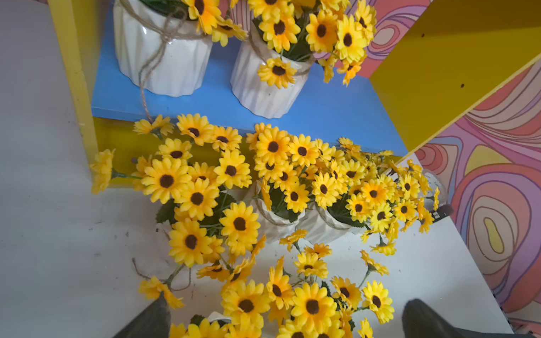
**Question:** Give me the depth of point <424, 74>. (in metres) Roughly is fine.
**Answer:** Close to 0.43 metres.

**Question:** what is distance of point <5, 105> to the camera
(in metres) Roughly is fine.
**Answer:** Estimated at 0.34 metres.

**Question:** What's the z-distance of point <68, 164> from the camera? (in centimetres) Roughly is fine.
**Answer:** It's about 33 centimetres away.

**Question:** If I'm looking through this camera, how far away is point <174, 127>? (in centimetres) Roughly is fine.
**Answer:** It's roughly 26 centimetres from the lens.

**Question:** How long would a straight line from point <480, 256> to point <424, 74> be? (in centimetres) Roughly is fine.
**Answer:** Around 56 centimetres.

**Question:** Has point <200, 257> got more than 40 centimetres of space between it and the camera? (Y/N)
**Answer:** N

